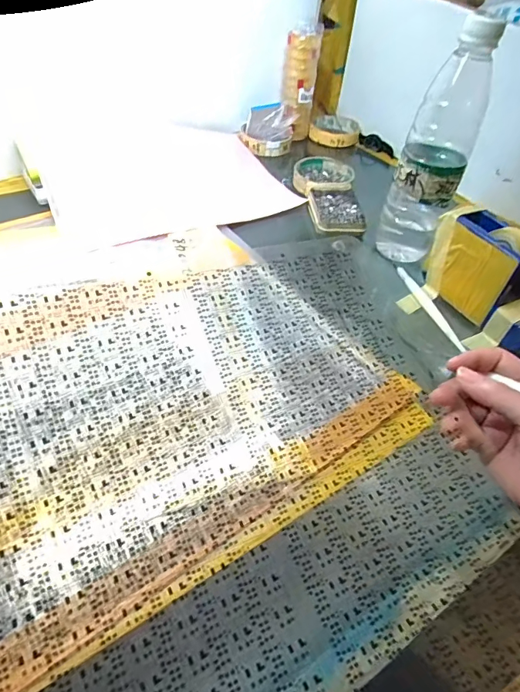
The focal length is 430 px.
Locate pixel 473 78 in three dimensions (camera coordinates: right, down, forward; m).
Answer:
(0.198, -0.248, 0.401)

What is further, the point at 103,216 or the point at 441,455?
the point at 103,216

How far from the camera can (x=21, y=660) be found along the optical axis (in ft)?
0.616

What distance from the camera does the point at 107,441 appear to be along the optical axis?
23.2 cm

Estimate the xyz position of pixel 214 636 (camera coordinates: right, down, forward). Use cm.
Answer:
(-2.1, 13.6, 20.4)

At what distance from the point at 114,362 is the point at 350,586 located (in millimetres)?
174

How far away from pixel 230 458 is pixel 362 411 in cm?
9.2

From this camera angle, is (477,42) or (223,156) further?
(223,156)

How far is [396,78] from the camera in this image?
661 mm

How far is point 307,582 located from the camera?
22.2 centimetres

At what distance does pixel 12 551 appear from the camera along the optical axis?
0.202m

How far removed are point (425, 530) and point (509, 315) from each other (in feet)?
0.801

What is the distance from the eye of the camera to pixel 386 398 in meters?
0.288

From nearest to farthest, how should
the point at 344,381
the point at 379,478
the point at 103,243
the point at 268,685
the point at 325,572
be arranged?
the point at 268,685, the point at 325,572, the point at 379,478, the point at 344,381, the point at 103,243

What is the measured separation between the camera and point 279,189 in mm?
607

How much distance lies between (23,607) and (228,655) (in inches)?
3.74

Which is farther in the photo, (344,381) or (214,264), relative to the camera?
(214,264)

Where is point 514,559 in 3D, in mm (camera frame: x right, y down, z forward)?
(140, 117, 240)

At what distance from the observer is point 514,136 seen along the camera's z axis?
25.35 inches

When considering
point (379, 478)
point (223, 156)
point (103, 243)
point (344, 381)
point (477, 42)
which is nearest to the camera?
point (379, 478)

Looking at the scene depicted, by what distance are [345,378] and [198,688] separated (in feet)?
0.599

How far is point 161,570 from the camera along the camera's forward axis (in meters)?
0.215

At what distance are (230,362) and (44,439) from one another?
0.364 feet
